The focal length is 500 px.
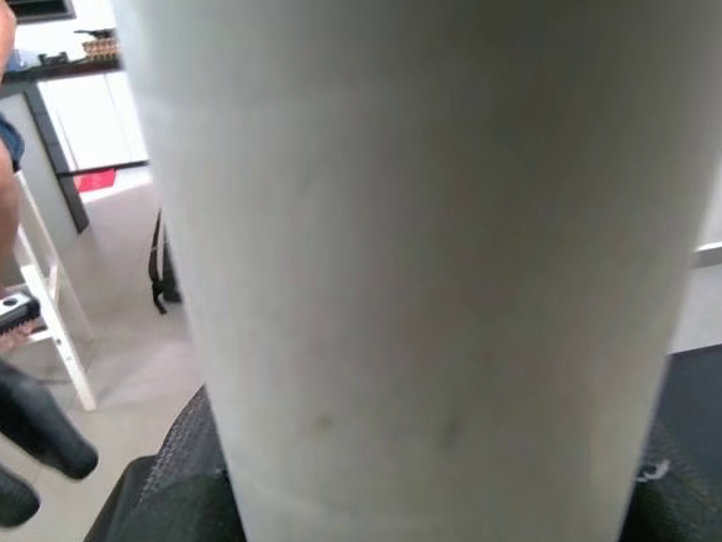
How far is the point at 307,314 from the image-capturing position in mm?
53

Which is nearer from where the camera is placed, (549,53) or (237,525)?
(549,53)

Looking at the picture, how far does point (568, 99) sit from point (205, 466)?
59mm

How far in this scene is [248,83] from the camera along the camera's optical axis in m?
0.05

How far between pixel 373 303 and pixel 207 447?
0.109ft

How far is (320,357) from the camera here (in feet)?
0.18

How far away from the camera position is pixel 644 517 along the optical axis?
0.06m

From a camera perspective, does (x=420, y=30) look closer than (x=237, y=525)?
Yes

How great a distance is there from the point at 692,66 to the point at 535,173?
18 millimetres

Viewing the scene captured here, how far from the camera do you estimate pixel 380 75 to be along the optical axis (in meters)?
0.04

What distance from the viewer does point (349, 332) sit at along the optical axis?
53mm

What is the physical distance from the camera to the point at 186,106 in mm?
49

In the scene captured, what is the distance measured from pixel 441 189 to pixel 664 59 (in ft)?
0.08

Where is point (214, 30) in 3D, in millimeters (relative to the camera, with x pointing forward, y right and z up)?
(45, -14, 22)

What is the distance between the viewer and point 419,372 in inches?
2.13

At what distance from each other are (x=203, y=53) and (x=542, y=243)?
1.47 inches

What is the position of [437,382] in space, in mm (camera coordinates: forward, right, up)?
(54, 8, -12)

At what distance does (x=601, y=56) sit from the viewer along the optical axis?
0.04m

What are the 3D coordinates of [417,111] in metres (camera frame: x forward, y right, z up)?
(0.044, 0.005, 0.014)

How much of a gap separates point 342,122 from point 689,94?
0.108 feet
